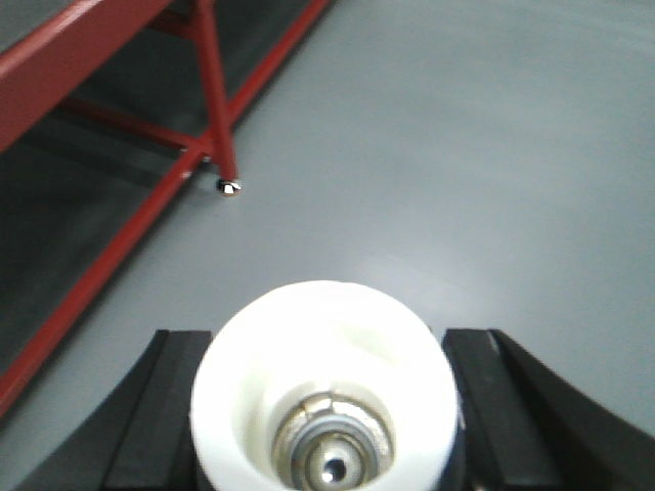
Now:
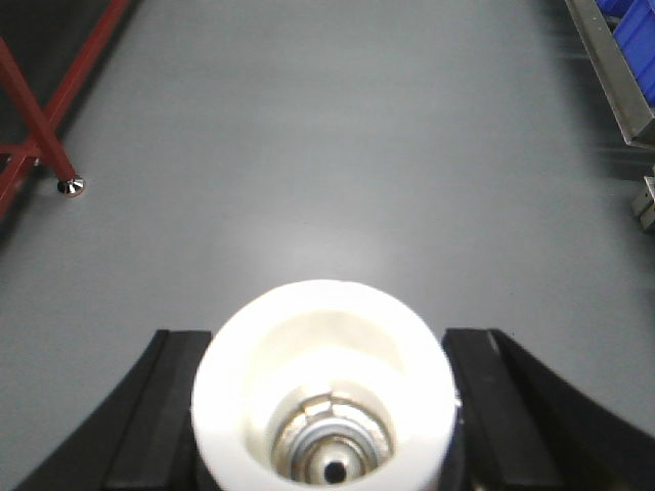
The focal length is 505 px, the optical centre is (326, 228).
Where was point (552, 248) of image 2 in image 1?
out of view
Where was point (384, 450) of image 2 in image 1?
moved
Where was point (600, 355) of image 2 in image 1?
out of view
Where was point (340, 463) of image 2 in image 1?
moved
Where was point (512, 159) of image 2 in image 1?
out of view
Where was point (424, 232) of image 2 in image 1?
[562, 294]
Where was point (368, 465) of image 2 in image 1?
moved
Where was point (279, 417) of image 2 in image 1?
moved
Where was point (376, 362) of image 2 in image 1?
moved
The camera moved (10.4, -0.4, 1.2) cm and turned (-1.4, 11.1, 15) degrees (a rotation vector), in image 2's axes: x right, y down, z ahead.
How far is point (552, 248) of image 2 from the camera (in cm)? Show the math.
Same point in image 1: out of view, so can't triangulate
Estimated depth ≈ 150.2 cm
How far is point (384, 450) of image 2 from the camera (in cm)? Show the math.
Same point in image 1: it moved, so can't triangulate
Estimated depth ≈ 9.5 cm
